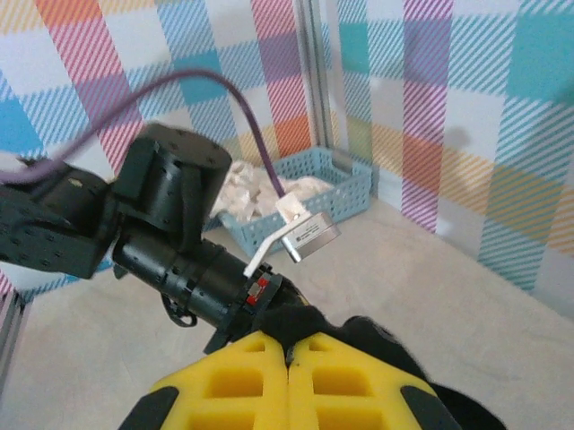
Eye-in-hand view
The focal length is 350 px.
* **depth of the spot at pixel (533, 35) (centimeters):** 37.0
* **more distant: the spot at pixel (90, 162) or the spot at pixel (56, 378):** spot at pixel (90, 162)
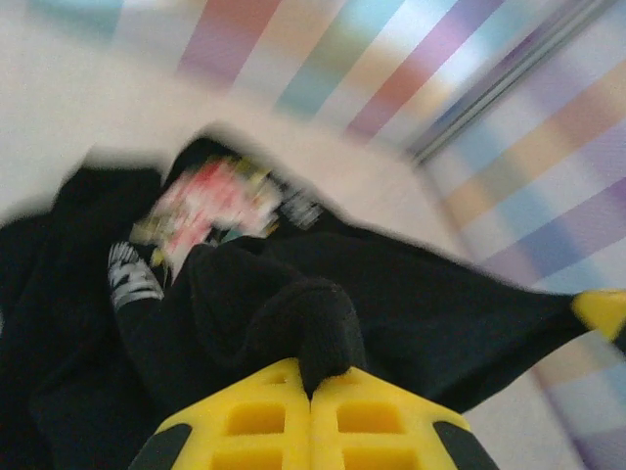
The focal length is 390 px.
* **depth of the spot at pixel (359, 45) (centimeters):** 61.8
* **more distant: the spot at pixel (17, 413) or the spot at pixel (340, 172):** spot at pixel (340, 172)
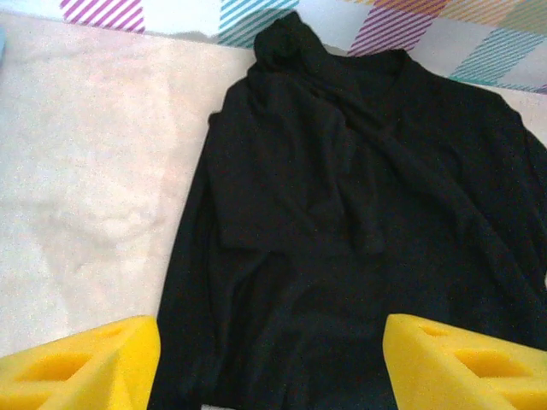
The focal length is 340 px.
* **depth of the spot at pixel (29, 137) (centimeters):** 32.5
* **more distant: the spot at pixel (317, 301) or the spot at pixel (545, 278):** spot at pixel (545, 278)
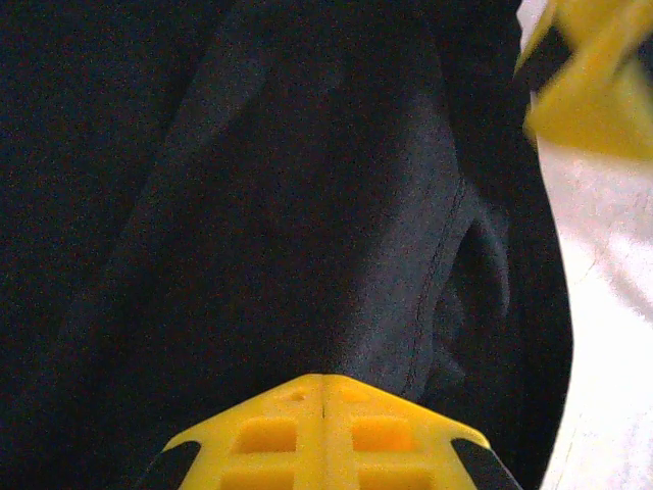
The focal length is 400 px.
* **depth of the spot at pixel (399, 175) (centimeters):** 16.1
* **more distant: the spot at pixel (555, 443) or the spot at pixel (369, 267):** spot at pixel (555, 443)
